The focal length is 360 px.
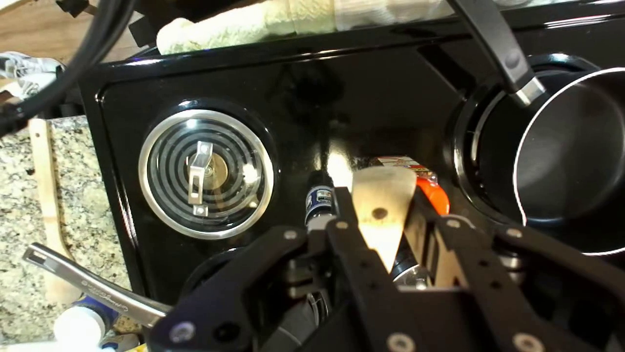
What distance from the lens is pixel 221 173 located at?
0.47 meters

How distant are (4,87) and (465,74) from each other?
1.00 metres

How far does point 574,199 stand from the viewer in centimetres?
48.5

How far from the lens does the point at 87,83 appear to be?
448 millimetres

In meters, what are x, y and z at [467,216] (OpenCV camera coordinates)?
(0.214, 0.056, 0.505)

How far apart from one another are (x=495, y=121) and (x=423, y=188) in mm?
180

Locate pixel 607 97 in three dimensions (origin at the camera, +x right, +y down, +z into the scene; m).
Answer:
(0.346, -0.094, 0.424)

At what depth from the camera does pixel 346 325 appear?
0.09 metres

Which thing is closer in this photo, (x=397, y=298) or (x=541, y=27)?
(x=397, y=298)

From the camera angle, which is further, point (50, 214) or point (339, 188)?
point (50, 214)

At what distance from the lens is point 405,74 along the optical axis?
0.46 meters

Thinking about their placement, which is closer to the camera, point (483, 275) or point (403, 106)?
point (483, 275)

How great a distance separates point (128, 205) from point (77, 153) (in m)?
0.12

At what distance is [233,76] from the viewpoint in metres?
0.46

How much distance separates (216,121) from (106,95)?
145 mm

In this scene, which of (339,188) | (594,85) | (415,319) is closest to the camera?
(415,319)

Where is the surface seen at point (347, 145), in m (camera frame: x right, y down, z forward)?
(0.044, -0.041, 0.480)

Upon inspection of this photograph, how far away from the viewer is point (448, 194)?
1.641ft

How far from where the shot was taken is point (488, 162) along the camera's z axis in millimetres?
444

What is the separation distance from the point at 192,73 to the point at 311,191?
0.702 feet

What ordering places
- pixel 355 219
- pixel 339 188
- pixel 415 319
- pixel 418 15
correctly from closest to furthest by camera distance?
pixel 415 319 → pixel 355 219 → pixel 339 188 → pixel 418 15

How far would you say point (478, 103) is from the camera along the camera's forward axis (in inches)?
18.23

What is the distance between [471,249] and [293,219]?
40.4cm
